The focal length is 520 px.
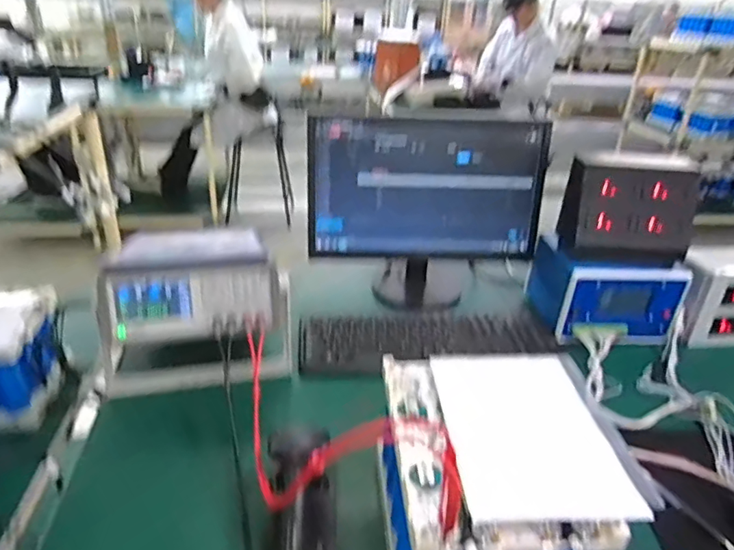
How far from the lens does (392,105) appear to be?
274.8 cm

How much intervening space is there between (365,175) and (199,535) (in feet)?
1.985

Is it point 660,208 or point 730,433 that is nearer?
point 730,433

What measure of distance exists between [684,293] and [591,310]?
0.507ft

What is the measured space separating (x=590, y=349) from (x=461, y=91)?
84.07 inches

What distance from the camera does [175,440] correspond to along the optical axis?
70.1 cm

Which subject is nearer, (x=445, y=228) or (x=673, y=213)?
(x=673, y=213)

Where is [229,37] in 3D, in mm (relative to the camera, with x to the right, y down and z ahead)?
(-672, -1155, 2537)

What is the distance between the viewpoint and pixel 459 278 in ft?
3.736

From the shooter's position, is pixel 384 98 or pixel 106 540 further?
pixel 384 98

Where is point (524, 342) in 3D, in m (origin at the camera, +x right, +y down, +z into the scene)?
(0.271, 0.116, 0.894)

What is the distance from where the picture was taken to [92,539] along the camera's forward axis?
0.606m

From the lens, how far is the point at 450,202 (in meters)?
0.976

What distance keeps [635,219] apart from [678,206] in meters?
0.078

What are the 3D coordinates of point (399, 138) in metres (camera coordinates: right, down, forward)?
(0.057, -0.240, 0.914)

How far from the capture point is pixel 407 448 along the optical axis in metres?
0.498

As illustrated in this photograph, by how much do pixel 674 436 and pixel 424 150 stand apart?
59.7cm

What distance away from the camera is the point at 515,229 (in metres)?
0.991

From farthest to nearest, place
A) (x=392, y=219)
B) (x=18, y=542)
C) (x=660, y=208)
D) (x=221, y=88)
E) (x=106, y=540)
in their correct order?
(x=221, y=88) > (x=392, y=219) > (x=660, y=208) > (x=18, y=542) > (x=106, y=540)

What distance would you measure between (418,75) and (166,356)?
7.280 ft

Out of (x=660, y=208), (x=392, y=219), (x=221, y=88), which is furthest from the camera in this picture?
(x=221, y=88)

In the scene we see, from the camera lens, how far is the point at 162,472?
66.7 cm

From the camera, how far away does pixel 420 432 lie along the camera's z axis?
1.688 feet
